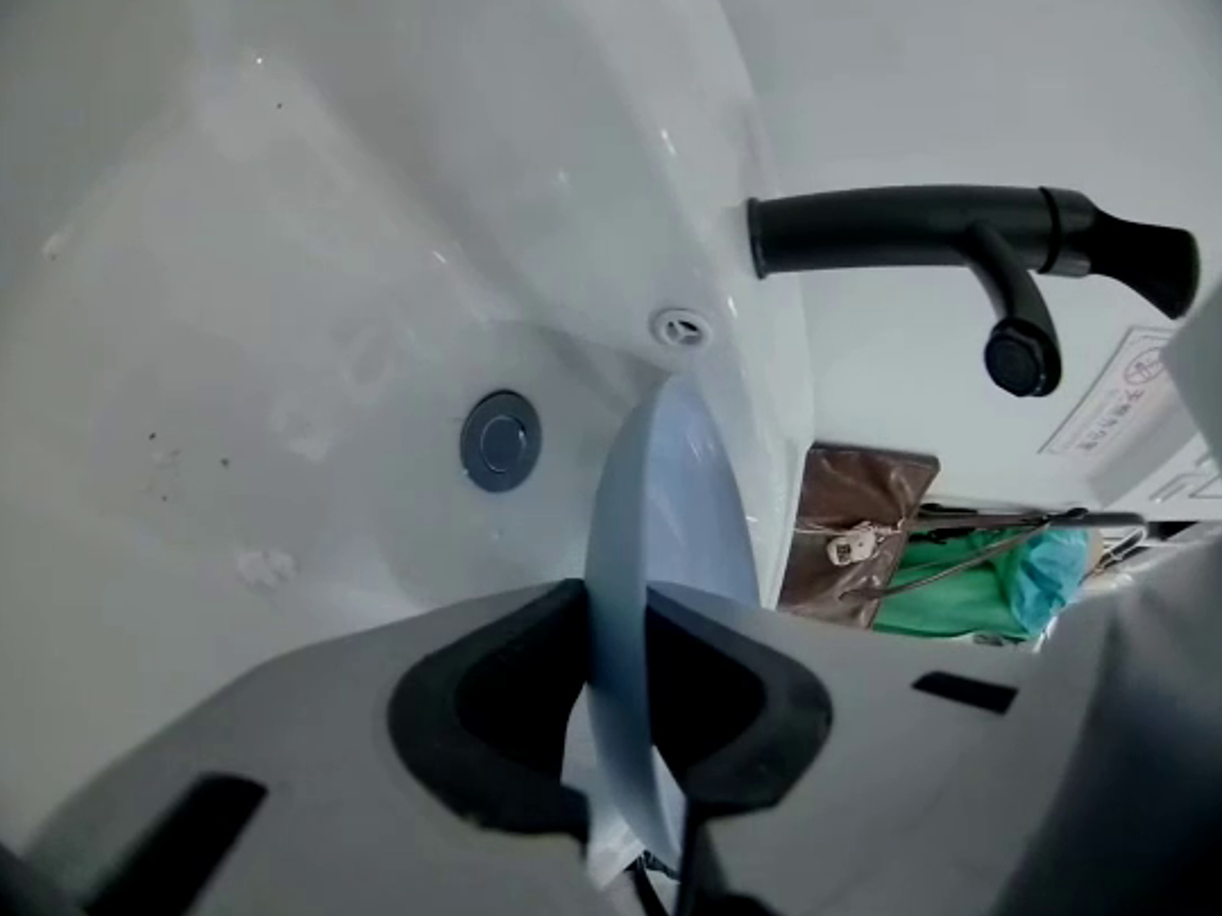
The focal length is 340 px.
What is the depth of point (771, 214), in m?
0.149
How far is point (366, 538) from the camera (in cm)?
13.3
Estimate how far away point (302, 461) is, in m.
0.109
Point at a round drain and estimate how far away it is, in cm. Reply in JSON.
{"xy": [504, 440], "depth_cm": 19.8}
